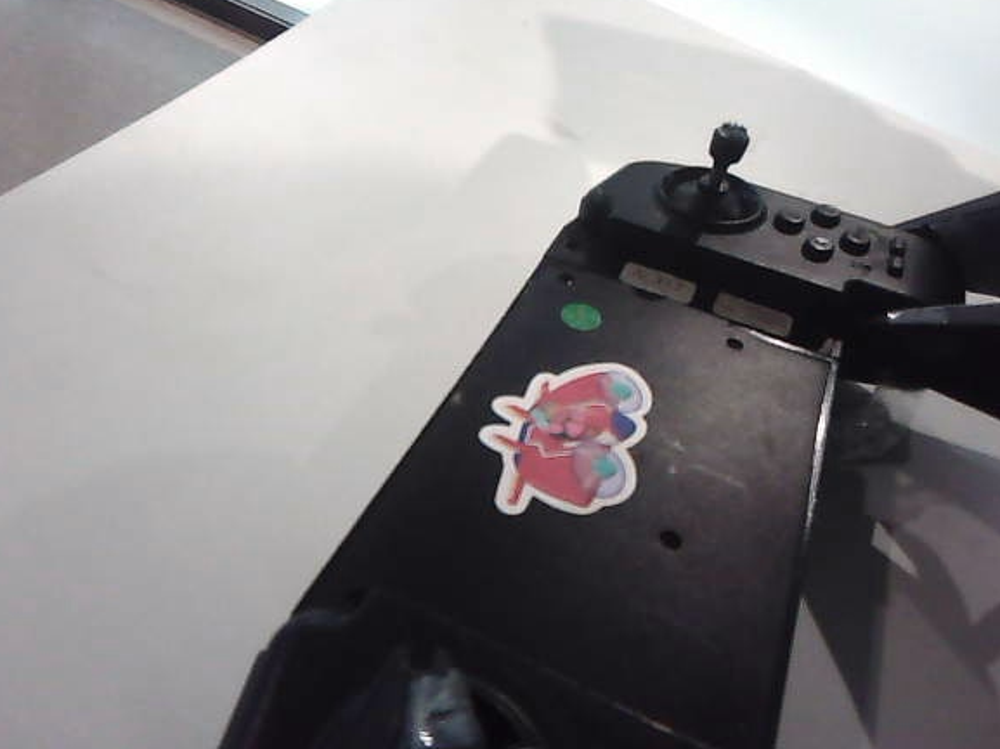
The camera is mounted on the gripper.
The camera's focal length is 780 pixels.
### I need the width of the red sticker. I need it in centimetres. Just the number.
3.4

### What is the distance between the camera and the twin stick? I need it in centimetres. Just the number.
21.0

